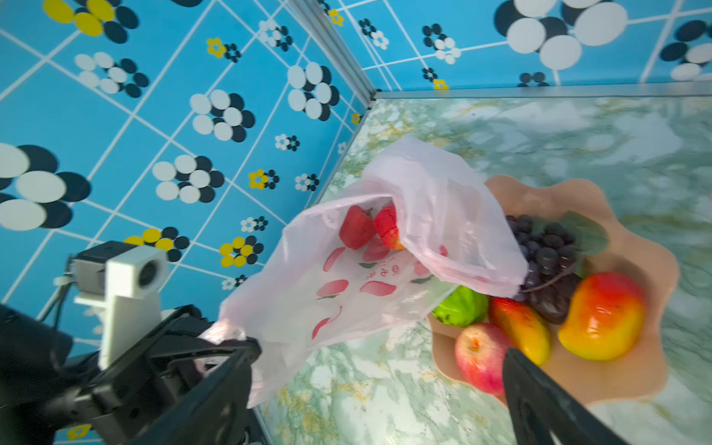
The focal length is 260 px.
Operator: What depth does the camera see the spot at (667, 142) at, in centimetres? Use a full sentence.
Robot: The range from the camera to the spot at (667, 142) is 27.9 cm.
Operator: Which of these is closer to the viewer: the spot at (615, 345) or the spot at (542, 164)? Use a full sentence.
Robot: In the comparison between the spot at (615, 345) and the spot at (542, 164), the closer to the camera is the spot at (615, 345).
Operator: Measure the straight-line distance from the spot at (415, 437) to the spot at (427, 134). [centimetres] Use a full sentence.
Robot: The segment joining the spot at (415, 437) and the spot at (427, 134) has a length of 47.9 cm.
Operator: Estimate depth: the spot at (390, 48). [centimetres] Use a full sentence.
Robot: The image puts the spot at (390, 48) at a depth of 56.7 cm.
